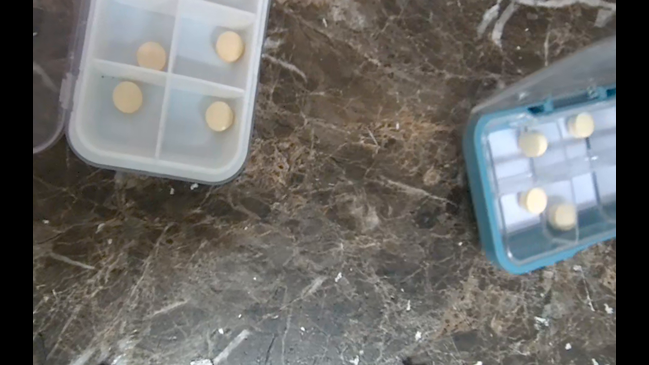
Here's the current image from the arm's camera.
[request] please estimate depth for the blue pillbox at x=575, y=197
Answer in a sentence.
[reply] It's roughly 0.210m from the lens.
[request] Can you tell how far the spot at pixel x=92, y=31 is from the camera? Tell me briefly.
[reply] Close to 0.134m.
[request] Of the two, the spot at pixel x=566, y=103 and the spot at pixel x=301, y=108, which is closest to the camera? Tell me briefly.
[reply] Should be the spot at pixel x=301, y=108.
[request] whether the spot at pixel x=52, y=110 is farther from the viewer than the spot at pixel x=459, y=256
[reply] no
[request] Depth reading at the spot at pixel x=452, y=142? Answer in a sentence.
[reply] That's 0.206m.
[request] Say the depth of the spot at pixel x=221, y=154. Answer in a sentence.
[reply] I'd say 0.158m.
